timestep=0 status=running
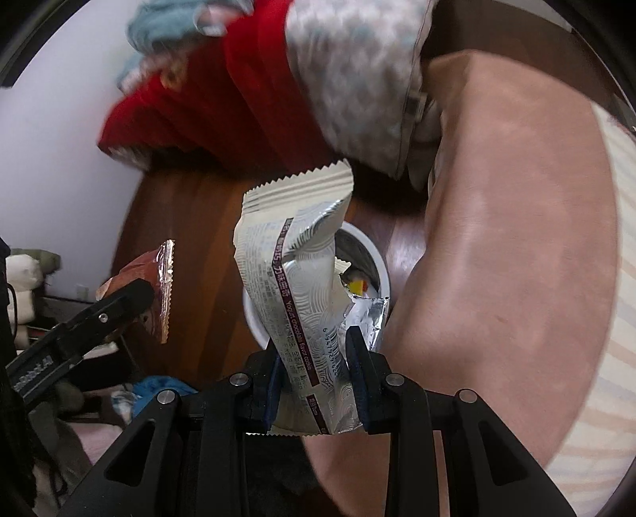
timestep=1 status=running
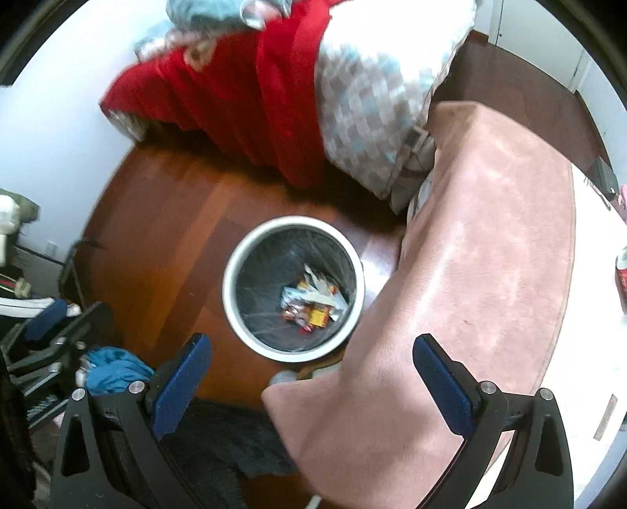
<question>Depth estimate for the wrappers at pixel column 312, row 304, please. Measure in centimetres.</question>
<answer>58.2cm</answer>
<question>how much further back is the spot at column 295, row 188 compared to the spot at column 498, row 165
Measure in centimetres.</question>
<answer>55.6cm</answer>
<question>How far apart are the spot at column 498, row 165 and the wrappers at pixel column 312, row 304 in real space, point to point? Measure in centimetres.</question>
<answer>48.4cm</answer>
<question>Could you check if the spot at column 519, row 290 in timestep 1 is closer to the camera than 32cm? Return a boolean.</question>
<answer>True</answer>
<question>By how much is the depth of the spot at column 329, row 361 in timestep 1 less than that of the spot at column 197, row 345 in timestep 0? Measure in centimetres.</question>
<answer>39.7cm</answer>
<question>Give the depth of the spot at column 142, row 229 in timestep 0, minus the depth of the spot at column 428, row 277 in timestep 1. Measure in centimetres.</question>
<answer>92.1cm</answer>
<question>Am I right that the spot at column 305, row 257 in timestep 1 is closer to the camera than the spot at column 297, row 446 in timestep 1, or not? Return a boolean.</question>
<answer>False</answer>
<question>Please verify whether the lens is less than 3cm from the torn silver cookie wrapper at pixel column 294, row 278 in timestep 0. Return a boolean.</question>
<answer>False</answer>
